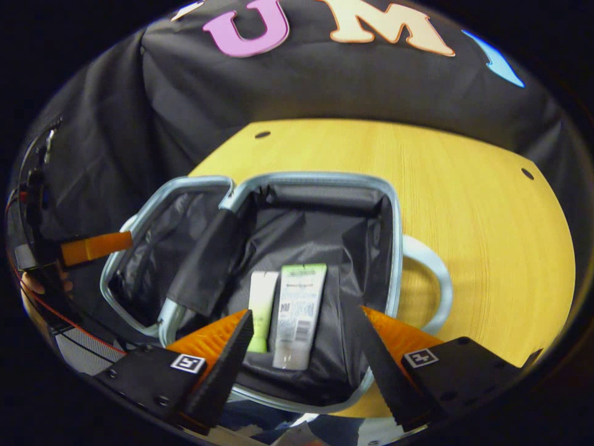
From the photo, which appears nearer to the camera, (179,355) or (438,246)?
(179,355)

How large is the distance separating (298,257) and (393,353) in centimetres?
20.1

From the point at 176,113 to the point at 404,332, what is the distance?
937 mm

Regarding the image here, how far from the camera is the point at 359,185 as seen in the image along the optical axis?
0.26 meters

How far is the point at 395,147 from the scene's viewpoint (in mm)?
402

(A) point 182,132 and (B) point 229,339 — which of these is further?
(A) point 182,132

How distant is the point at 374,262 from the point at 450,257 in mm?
124

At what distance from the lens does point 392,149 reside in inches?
15.69

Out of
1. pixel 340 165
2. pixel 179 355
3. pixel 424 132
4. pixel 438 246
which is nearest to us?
pixel 179 355

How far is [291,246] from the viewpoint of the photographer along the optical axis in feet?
0.91

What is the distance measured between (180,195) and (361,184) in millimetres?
346

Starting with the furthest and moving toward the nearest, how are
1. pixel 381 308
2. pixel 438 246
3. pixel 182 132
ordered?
pixel 182 132 > pixel 438 246 > pixel 381 308

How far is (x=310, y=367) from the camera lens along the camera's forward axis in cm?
16.7

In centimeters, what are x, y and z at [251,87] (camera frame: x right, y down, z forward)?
(-15.0, -50.0, 48.7)

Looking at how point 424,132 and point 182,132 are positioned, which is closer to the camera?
point 424,132

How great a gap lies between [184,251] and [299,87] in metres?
0.58

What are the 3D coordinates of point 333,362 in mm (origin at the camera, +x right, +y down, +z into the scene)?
(40, 176, 167)

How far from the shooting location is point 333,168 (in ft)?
1.26

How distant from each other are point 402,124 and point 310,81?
1.030ft

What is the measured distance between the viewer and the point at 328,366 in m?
0.16

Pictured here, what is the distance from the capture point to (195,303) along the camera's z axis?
19.5 cm

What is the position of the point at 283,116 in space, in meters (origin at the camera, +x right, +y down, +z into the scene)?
(-0.047, -0.414, 0.584)

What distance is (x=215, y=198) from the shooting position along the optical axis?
0.32 m
